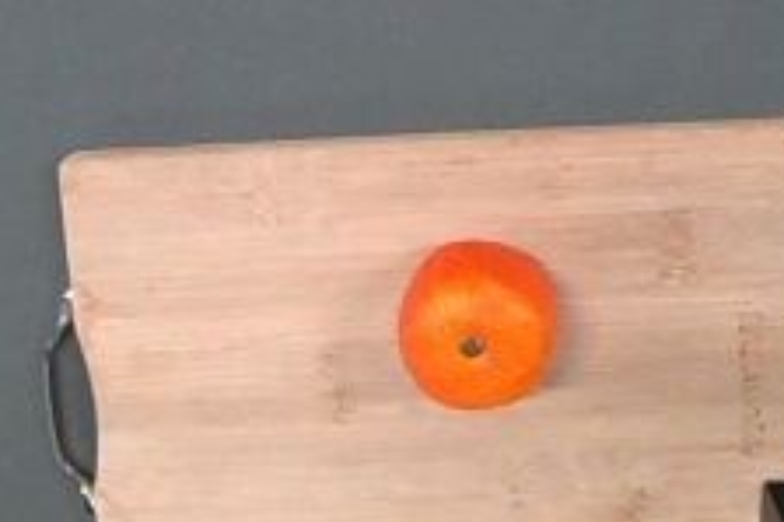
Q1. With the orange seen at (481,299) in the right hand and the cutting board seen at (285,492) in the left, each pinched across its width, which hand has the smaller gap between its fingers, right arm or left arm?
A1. Right arm.

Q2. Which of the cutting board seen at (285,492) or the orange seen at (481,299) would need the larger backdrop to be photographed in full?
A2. The cutting board.

